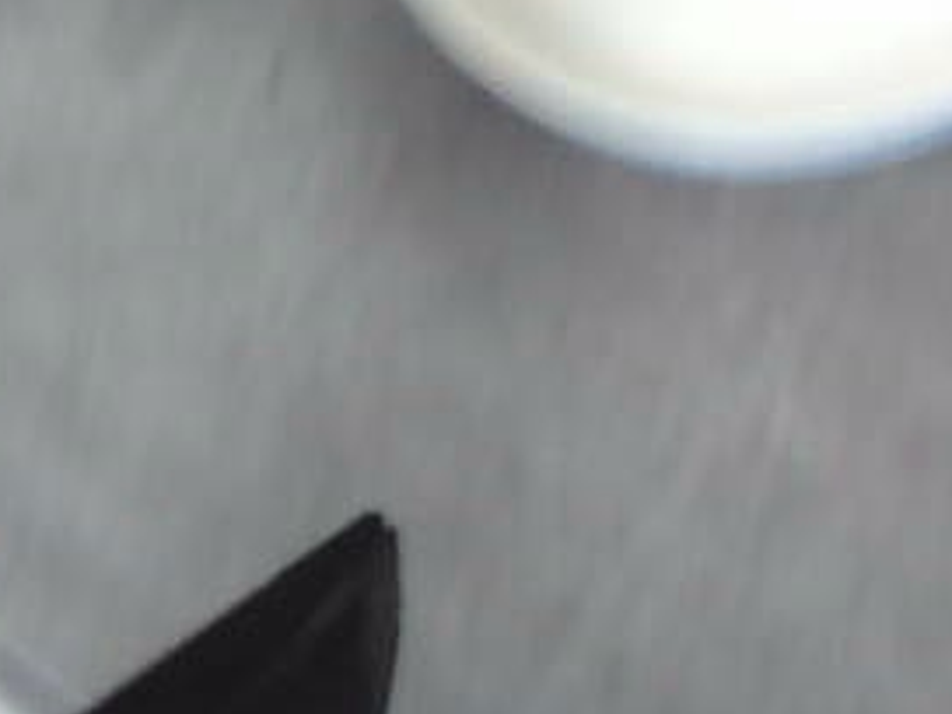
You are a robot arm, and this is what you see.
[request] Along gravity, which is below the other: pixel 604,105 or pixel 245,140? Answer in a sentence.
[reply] The one that's lower is pixel 245,140.
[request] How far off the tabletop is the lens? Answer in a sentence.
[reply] The lens's height over the tabletop is 31.2cm.
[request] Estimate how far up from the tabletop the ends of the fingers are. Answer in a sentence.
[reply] The fingertips are 19.1cm off the tabletop.
